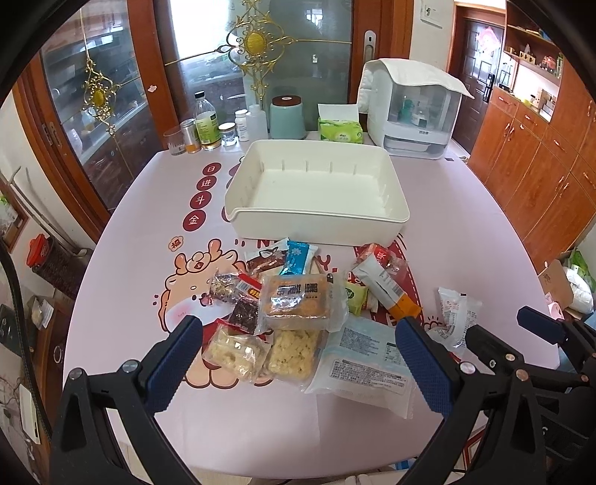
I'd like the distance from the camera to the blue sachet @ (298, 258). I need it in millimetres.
Depth: 354 millimetres.
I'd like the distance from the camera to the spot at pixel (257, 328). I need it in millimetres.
Depth: 268 millimetres.
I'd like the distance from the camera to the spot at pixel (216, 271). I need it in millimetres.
Depth: 384 millimetres.
